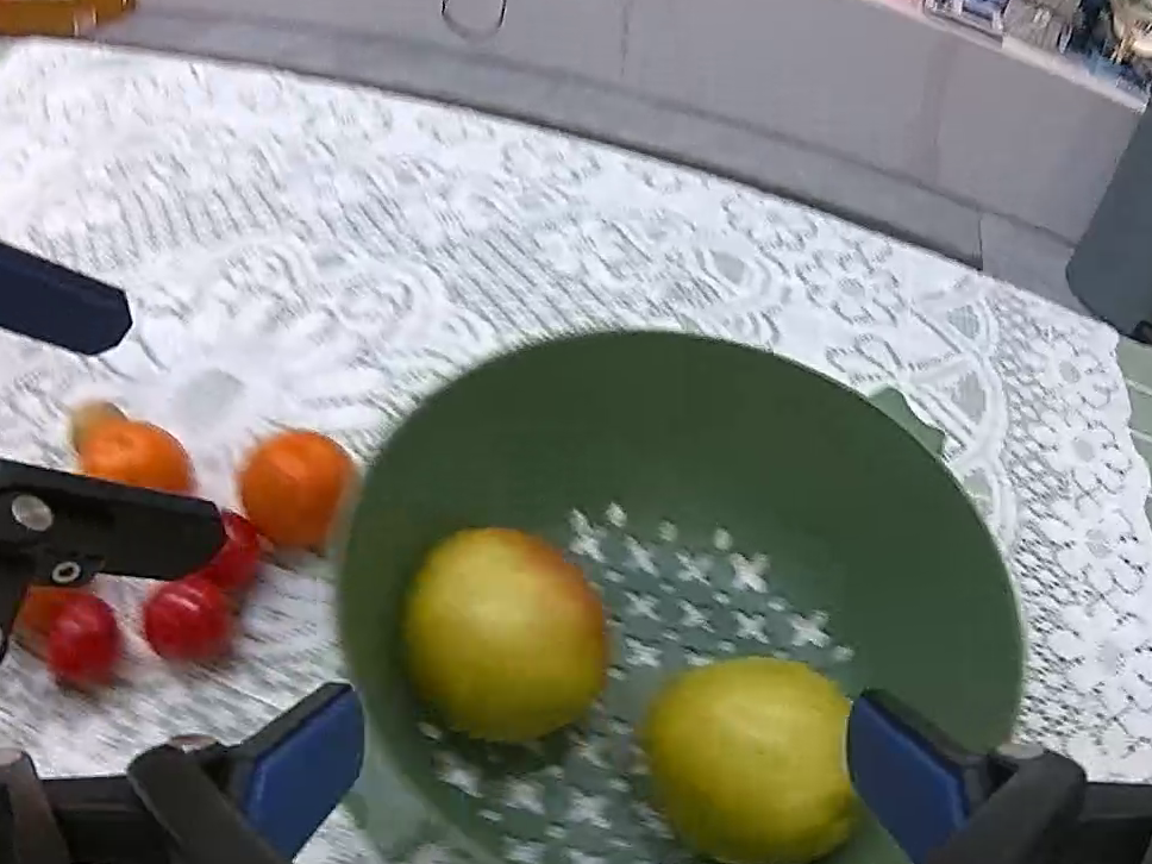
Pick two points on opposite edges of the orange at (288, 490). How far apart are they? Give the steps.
Physical size ≈ 4.0 cm
Opposite edges: (270, 539), (311, 432)
Size in the image = √((311 − 270)² + (539 − 432)²) = 115 px
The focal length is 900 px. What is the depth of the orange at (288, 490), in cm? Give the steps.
Depth = focal length × physical size ÷ size in the image = 900 × 4.0 ÷ 115 = 31.3 cm
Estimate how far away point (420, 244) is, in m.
0.452
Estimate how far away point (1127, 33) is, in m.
1.270
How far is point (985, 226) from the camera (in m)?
1.438
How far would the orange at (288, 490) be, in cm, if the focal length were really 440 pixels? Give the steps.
Depth = focal length × physical size ÷ size in the image = 440 × 4.0 ÷ 115 = 15.3 cm
